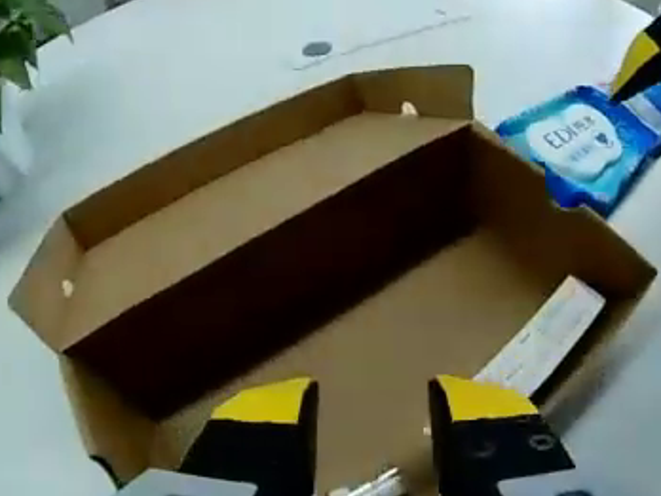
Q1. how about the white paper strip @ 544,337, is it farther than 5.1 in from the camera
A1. Yes.

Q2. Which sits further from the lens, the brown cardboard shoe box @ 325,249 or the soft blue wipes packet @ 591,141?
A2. The soft blue wipes packet.

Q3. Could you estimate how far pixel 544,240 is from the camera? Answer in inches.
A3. ~9.3 in.

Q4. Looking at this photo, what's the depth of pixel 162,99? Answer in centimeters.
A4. ~45.7 cm.

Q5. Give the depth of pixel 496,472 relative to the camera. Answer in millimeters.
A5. ~65 mm.

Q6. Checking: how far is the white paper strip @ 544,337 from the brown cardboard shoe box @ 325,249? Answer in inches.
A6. ~5.3 in.

